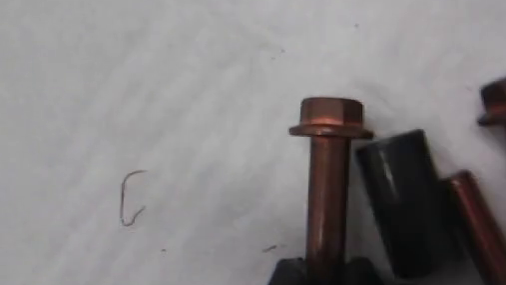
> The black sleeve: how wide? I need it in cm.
1.7
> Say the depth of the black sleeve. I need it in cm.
11.6
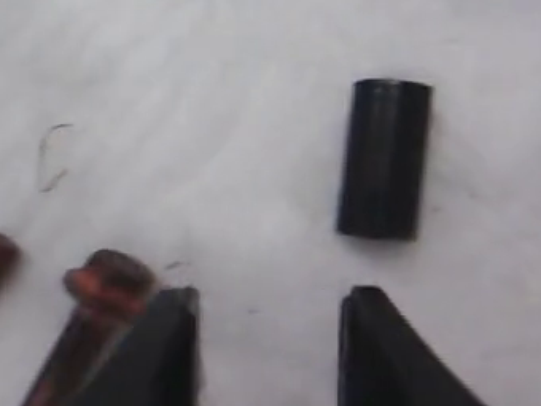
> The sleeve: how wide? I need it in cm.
1.7
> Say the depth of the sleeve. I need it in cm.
16.5
